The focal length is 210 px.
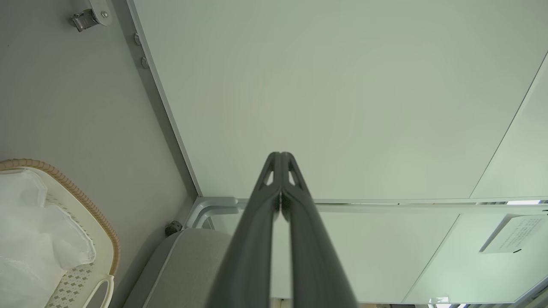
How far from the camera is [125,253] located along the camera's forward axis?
604 mm

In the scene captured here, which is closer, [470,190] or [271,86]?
[271,86]

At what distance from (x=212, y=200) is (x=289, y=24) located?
2.504 feet

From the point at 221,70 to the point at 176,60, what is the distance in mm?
136

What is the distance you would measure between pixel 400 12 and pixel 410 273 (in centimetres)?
131.6

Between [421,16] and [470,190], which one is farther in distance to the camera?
[470,190]

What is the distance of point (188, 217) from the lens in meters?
0.873

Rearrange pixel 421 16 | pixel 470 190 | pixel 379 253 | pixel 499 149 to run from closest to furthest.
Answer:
pixel 421 16 < pixel 499 149 < pixel 470 190 < pixel 379 253

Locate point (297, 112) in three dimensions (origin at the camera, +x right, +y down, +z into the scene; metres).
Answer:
(0.076, -0.112, 0.678)

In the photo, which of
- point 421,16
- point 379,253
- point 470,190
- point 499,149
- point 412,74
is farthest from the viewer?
point 379,253

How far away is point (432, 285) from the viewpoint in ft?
3.942

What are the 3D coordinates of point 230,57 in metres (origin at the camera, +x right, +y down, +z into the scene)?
(-0.127, -0.257, 0.599)

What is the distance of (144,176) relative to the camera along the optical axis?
0.694 metres

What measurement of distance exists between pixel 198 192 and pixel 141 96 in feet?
1.515

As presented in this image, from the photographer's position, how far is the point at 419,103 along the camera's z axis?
0.616 meters

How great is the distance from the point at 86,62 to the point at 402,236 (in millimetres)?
1325

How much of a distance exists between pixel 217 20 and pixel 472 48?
67.4 centimetres

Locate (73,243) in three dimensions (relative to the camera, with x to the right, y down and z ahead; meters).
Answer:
(-0.390, 0.188, 0.383)

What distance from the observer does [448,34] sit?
20.05 inches

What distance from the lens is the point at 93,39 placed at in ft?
1.667

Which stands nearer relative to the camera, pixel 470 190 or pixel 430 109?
pixel 430 109

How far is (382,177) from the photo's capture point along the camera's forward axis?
0.801 m

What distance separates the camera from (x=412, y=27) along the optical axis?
1.671 ft
